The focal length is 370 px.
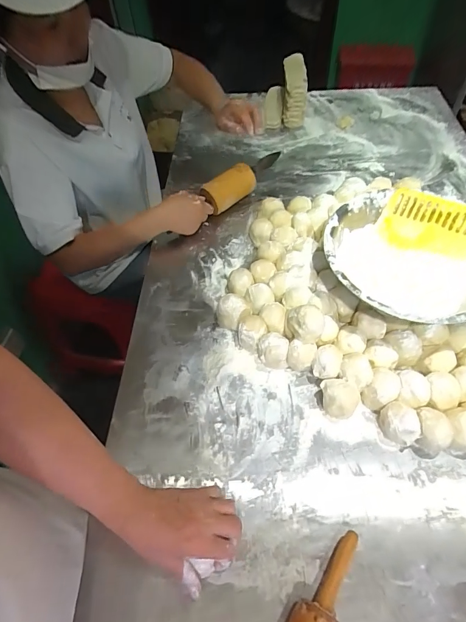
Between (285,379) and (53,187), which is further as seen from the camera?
(53,187)

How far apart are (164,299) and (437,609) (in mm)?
598

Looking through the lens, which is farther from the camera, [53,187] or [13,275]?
[13,275]

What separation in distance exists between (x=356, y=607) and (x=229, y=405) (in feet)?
0.958

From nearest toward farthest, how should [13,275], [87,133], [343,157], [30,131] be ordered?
1. [30,131]
2. [87,133]
3. [343,157]
4. [13,275]

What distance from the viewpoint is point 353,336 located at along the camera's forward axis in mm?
587

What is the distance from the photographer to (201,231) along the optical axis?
2.720 ft

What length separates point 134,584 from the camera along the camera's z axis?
45.8cm

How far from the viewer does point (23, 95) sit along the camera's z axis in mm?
683

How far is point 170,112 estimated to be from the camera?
2031 millimetres

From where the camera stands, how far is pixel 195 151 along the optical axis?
102.2 cm

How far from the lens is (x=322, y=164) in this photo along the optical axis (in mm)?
933

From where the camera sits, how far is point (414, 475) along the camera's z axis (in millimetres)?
515

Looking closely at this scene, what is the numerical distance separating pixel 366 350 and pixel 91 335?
1.004m

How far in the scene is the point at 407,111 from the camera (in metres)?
1.086

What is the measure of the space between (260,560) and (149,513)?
0.564 ft

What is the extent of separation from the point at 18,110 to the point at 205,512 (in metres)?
0.750

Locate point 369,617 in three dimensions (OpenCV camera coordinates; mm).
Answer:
(161, 360, 433)

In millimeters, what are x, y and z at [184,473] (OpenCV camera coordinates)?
(-70, 233, 526)

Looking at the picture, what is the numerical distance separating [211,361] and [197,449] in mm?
148

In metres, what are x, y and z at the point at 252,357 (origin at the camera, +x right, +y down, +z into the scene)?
(0.034, 0.079, 0.625)

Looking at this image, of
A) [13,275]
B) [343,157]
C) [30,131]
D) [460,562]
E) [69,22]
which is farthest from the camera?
[13,275]

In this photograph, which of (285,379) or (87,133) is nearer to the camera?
(285,379)
